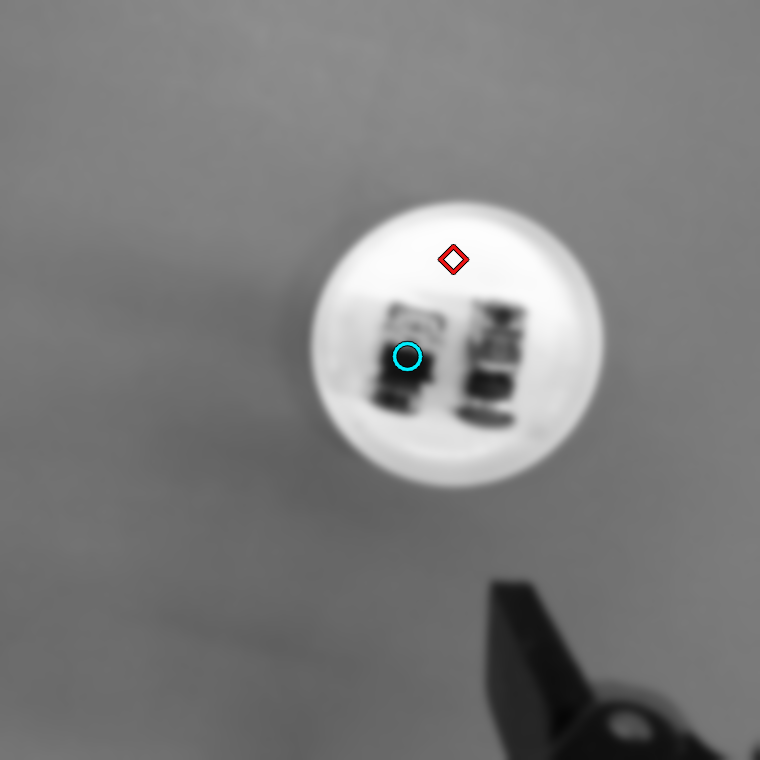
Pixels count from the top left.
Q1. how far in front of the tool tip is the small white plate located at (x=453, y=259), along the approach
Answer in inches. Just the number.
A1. 16

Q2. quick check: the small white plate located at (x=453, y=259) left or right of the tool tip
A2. right

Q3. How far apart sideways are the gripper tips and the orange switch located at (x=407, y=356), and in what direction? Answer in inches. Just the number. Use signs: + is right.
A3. 3

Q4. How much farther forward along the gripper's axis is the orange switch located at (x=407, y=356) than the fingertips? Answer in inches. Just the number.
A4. 15

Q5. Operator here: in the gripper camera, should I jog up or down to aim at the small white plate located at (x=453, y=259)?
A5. up

